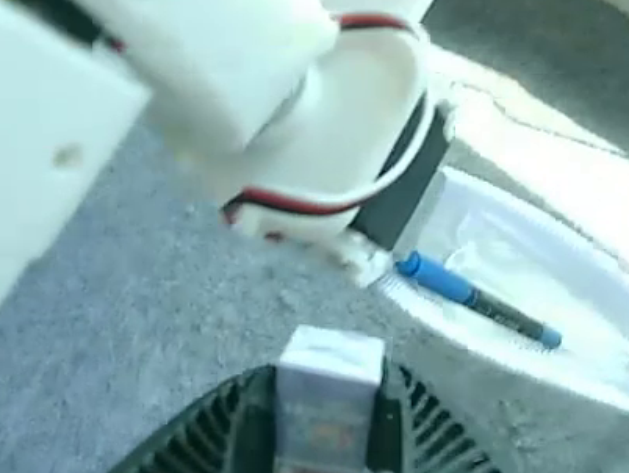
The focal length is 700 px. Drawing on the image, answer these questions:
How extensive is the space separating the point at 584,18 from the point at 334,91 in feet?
1.418

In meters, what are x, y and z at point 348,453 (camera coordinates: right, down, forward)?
(0.006, 0.038, 0.123)

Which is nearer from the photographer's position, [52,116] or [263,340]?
[52,116]

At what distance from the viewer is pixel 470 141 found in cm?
45.8

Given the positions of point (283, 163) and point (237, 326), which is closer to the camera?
point (283, 163)

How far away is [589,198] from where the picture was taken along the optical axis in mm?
420

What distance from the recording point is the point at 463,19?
525 mm

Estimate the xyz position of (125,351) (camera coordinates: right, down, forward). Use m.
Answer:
(-0.106, 0.065, 0.404)

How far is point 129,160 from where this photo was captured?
1.602 feet

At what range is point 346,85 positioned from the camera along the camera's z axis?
0.482 feet

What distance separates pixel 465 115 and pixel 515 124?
0.111ft

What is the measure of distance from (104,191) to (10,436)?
164 mm

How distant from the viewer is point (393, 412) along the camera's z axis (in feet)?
0.375

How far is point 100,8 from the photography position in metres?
0.094

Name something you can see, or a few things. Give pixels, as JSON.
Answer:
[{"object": "blue pen", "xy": [476, 298]}]

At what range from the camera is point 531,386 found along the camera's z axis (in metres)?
0.358

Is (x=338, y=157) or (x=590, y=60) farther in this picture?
(x=590, y=60)
